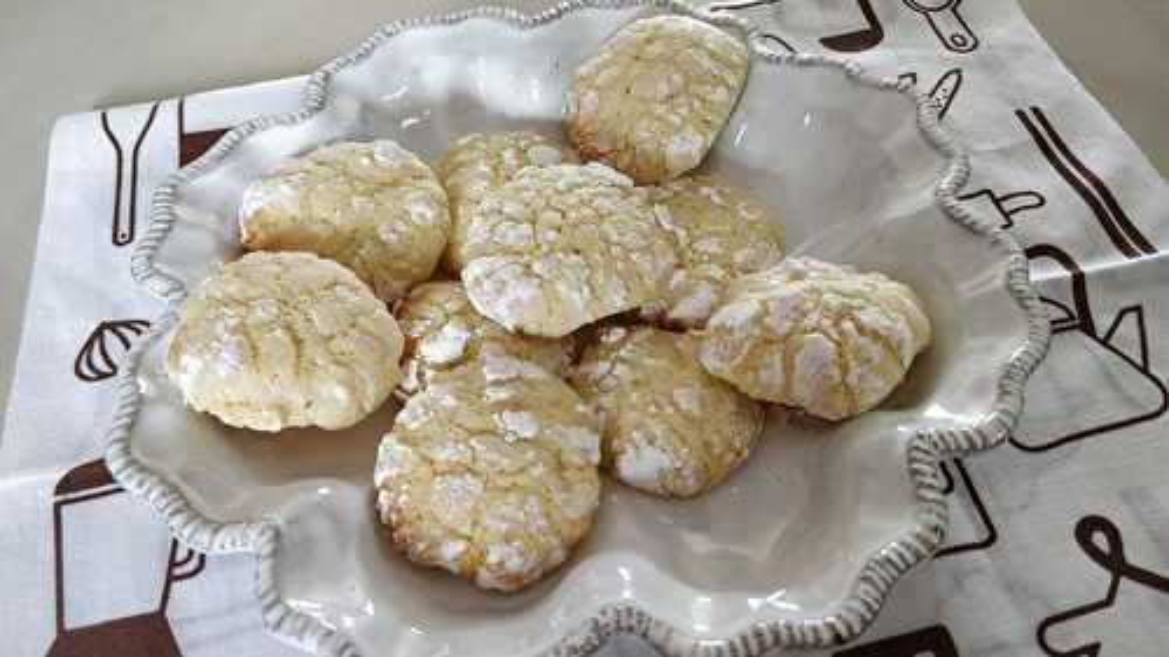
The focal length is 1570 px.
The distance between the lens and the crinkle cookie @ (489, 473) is 0.398 m.
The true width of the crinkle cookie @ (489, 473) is 0.058 m.
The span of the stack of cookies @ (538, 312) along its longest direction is 0.202 m.
